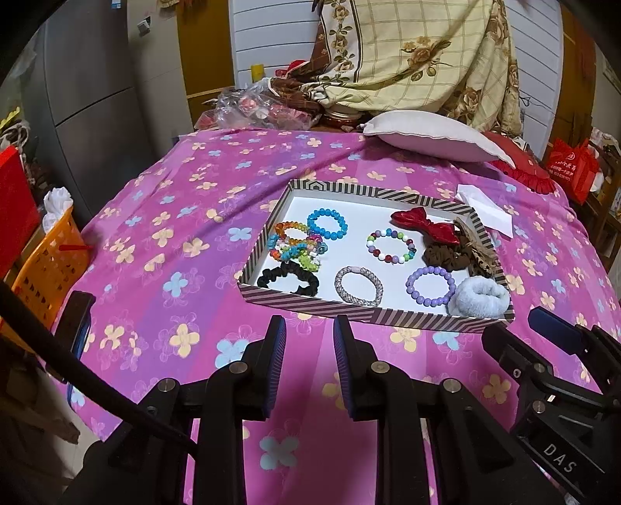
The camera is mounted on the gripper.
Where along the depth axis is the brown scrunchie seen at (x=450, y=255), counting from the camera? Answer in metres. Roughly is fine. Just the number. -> 0.29
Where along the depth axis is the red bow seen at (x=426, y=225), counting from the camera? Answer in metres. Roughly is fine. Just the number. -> 0.33
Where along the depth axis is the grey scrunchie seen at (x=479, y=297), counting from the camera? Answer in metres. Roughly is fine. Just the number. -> 0.21
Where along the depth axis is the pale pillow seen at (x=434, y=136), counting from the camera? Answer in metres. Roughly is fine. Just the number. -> 0.45
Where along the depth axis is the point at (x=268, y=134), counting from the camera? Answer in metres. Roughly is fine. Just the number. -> 0.68
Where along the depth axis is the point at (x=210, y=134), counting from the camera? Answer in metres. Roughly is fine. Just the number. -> 0.69
